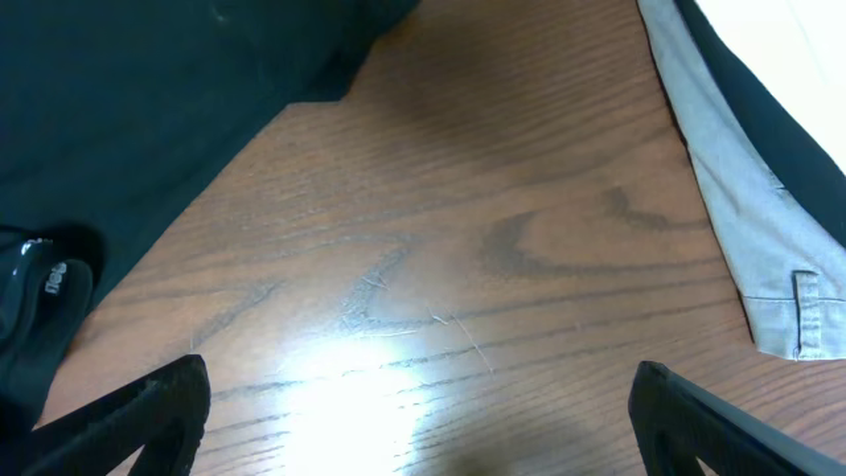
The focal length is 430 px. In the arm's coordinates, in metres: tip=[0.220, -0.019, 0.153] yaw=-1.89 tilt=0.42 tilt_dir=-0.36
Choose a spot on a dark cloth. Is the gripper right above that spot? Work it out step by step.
Dark cloth: at (809, 173)
Where the gripper would land: (414, 292)
Offset right in the picture ≈ 0.209 m
Offset up in the picture ≈ 0.069 m
Picture right, in the arm's axes = (cos(yaw), sin(yaw)) = (cos(-1.89), sin(-1.89)) = (-0.314, -0.949)
Picture up, in the arm's axes = (-sin(yaw), cos(yaw)) = (0.949, -0.314)
Move = offset right * picture right + offset up * picture up = 0.209 * (-0.314, -0.949) + 0.069 * (0.949, -0.314) = (0.000, -0.220) m
New position = tip + move = (0.220, -0.019) + (0.000, -0.220) = (0.220, -0.239) m
Length of the move = sqrt(0.000^2 + (-0.220)^2) = 0.220 m
Lined up (within 0.02 m)? 0.220 >= 0.02, so no
